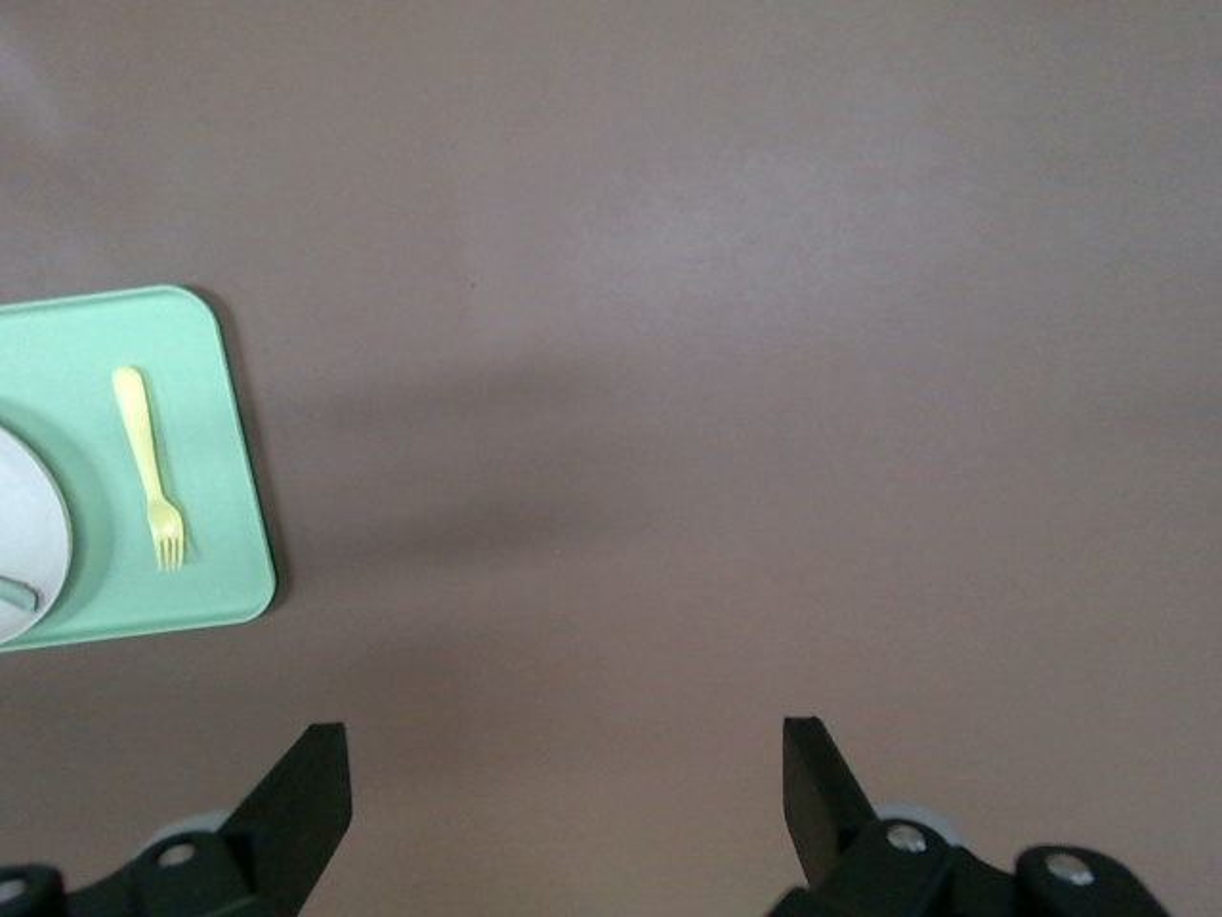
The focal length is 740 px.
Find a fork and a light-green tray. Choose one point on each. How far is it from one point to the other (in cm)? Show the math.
Fork: at (167, 526), depth ≈ 57.9 cm
Light-green tray: at (62, 344), depth ≈ 55.2 cm
Difference across the image ≈ 15.3 cm
Depth difference = 57.9 - 55.2 = 2.7 cm
Straight-line distance = √(difference across the image² + depth difference²) = √(15.3² + 2.7²) = 15.5 cm
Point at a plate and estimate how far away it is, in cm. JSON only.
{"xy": [35, 530], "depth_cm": 57.9}
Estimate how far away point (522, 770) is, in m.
0.631
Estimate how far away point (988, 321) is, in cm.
55.9
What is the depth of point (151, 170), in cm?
53.2
